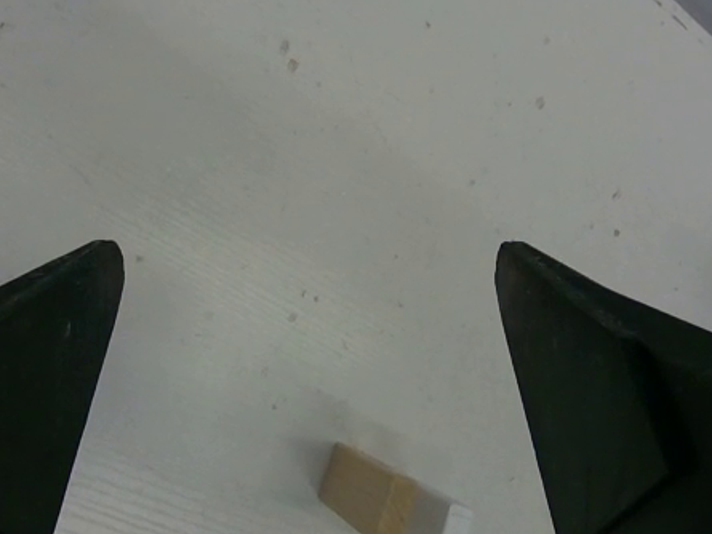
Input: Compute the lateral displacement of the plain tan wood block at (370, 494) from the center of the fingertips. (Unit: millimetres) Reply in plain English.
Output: Something like 24 millimeters to the right.
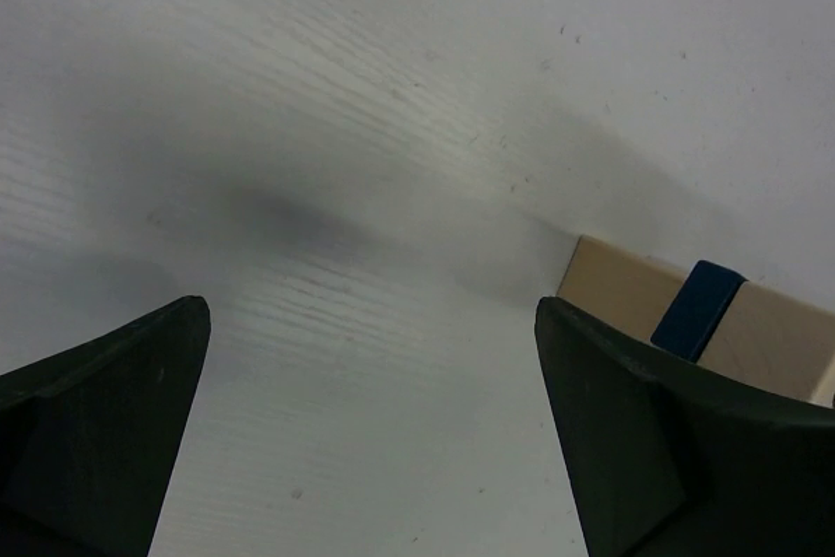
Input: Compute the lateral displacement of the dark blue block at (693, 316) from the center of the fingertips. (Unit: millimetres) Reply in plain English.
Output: Something like 107 millimeters to the right.
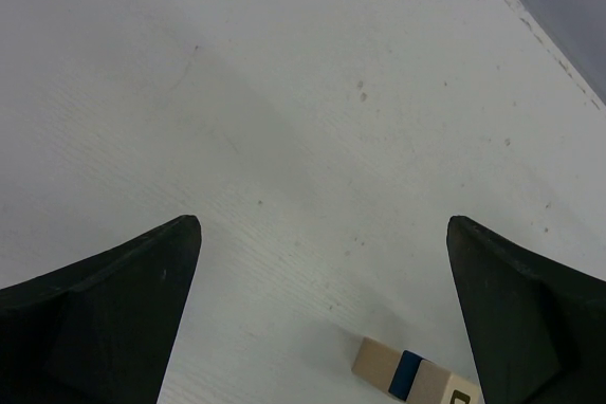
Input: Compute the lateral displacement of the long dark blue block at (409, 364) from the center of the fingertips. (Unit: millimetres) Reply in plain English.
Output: Something like 56 millimeters to the right.
